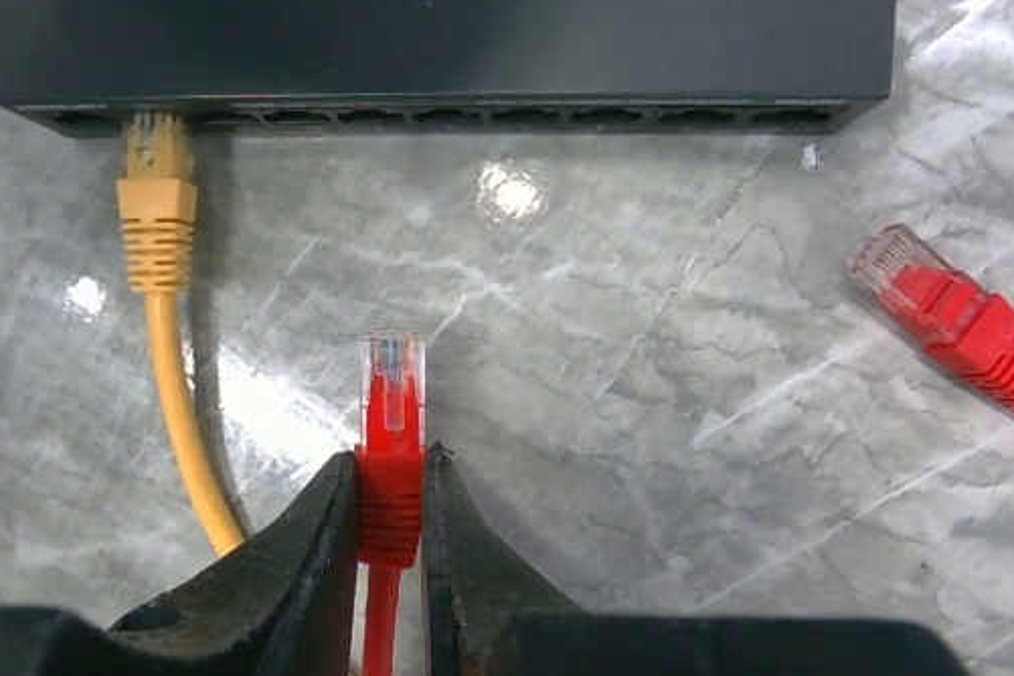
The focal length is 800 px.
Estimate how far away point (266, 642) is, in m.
0.068
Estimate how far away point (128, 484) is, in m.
0.176
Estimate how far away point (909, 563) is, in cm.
15.4
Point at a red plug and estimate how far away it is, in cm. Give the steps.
Pixel: (962, 324)
Edges: (932, 360), (986, 292)
Apparent span = sqrt((986 - 932)**2 + (360 - 292)**2) = 87 px
True span ~ 1.5 cm
Depth = focal length * true span / apparent span = 800 * 1.5 / 87 = 13.8 cm
